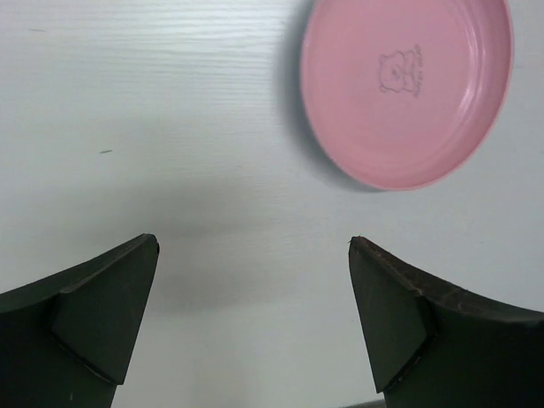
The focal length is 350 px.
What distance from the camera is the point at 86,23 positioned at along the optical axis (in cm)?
25.4

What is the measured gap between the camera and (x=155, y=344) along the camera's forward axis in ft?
1.104

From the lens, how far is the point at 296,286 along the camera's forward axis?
35.4 cm

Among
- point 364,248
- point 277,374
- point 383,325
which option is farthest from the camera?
point 277,374

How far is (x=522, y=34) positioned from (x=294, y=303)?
0.344 metres

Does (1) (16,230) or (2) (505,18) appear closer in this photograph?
(1) (16,230)

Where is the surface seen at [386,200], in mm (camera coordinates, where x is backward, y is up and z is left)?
(-350, 4, -115)

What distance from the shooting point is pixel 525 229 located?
1.314 ft

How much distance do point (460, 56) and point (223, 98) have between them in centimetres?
22.7

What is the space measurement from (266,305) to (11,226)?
0.237 meters

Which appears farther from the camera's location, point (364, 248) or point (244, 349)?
point (244, 349)

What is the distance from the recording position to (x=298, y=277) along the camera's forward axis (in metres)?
0.351

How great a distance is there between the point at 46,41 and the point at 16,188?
4.63 inches

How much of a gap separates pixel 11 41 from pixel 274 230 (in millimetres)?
255

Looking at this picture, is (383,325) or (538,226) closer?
(383,325)

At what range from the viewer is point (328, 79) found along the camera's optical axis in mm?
306

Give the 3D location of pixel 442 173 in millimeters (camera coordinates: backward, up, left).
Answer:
(-324, 28, -159)

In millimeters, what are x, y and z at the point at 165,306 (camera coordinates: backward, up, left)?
(-328, -98, 102)

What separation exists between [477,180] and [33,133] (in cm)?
41.8

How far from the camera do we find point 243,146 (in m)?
0.304

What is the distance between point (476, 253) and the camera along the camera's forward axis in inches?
15.52

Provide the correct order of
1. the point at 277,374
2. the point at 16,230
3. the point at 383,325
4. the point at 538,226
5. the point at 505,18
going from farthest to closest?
the point at 538,226, the point at 277,374, the point at 505,18, the point at 16,230, the point at 383,325

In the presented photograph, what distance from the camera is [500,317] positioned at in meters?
0.063
